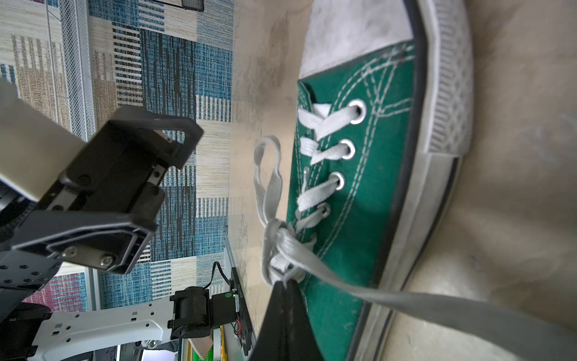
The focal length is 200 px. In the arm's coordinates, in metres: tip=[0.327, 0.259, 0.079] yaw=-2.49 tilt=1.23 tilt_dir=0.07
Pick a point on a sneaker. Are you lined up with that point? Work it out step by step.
Sneaker: at (385, 122)
Where the gripper would land if lowered straight down: (338, 282)
Error right in the image: about 0.035 m
Error up in the image: about 0.069 m
Image right, in the arm's axes = (cos(yaw), sin(yaw)) = (cos(-2.49), sin(-2.49)) = (-0.795, -0.606)
Image up, in the arm's axes = (-sin(yaw), cos(yaw)) = (0.606, -0.795)
Move = error right * image right + error up * image up = 0.035 * (-0.795, -0.606) + 0.069 * (0.606, -0.795) = (0.014, -0.076) m
Target = tip + move = (0.327, 0.259) + (0.014, -0.076) = (0.341, 0.183) m
Length of the move = sqrt(0.014^2 + (-0.076)^2) = 0.077 m
Lined up (within 0.02 m)? 0.077 >= 0.02, so no
